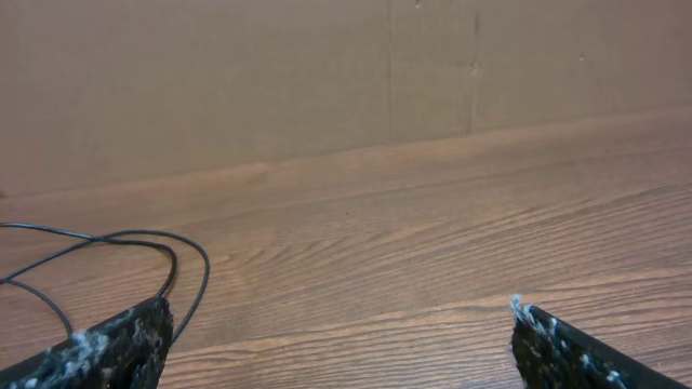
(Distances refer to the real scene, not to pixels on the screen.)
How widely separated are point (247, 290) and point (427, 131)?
431mm

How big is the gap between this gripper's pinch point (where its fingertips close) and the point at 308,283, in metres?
0.26

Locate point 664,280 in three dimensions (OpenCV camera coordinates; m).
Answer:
(0.280, 0.075, 0.307)

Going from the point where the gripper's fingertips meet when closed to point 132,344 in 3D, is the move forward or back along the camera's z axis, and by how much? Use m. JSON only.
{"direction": "back", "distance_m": 0.017}

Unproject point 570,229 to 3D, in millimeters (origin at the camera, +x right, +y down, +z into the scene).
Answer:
(242, 38, 379)

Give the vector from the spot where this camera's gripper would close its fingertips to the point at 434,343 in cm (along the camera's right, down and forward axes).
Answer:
(6.9, 8.3, 18.0)

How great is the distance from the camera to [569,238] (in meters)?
0.37

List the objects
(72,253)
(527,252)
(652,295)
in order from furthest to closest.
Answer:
(72,253) > (527,252) > (652,295)

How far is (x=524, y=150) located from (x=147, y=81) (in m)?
0.60

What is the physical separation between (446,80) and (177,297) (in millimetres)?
512

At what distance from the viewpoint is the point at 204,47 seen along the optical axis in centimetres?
52.3

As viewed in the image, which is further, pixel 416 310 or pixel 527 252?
pixel 527 252

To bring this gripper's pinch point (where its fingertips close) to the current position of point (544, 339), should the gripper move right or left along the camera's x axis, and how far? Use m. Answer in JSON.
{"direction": "right", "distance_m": 0.047}

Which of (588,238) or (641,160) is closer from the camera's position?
(588,238)

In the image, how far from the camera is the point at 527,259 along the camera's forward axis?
0.34 m

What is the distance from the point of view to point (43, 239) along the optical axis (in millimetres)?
465

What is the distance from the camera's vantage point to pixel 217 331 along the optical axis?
30.5cm

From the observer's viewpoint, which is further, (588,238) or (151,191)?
(151,191)

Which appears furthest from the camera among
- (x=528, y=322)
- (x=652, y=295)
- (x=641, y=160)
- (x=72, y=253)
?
(x=641, y=160)

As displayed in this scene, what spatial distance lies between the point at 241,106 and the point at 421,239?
0.37 m

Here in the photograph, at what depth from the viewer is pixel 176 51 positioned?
0.52m

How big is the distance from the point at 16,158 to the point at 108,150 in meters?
0.14

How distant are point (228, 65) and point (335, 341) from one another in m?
0.44

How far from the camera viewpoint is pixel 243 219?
18.09 inches

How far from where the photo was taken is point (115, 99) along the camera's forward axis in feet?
1.78

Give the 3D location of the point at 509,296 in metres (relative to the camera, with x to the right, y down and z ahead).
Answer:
(0.143, 0.090, 0.308)

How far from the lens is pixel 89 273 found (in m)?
0.39
